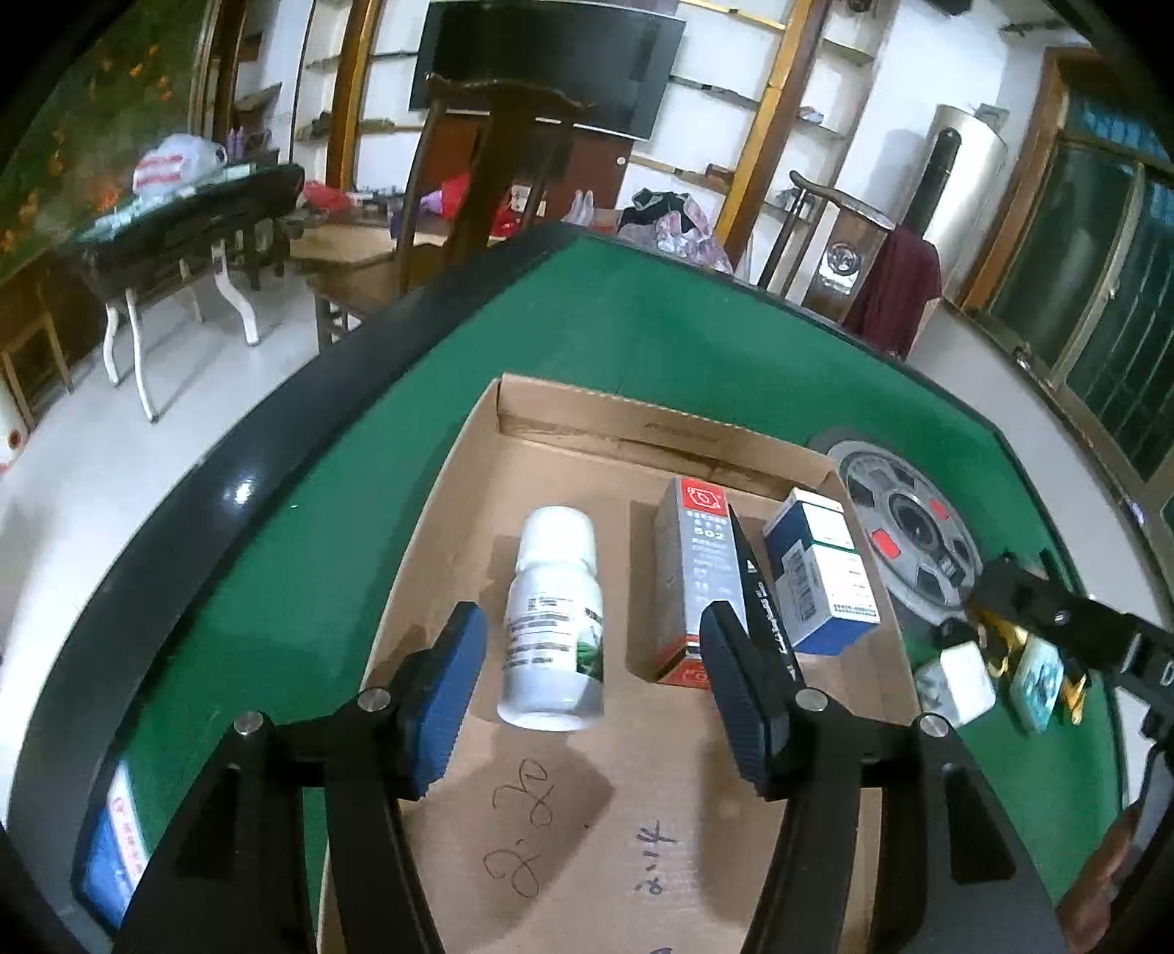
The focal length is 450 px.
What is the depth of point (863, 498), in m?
0.28
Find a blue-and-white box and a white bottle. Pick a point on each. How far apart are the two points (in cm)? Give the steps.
Blue-and-white box: pixel (817, 568), depth ≈ 17.7 cm
White bottle: pixel (552, 677), depth ≈ 12.4 cm
Gap across the image ≈ 11.2 cm
Depth gap = 17.7 − 12.4 = 5.3 cm
Distance = √(gap across the image² + depth gap²) = √(11.2² + 5.3²) = 12.4 cm
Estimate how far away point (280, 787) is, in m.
0.05
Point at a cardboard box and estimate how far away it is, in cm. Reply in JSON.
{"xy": [532, 839], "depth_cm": 11.0}
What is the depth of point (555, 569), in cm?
15.1
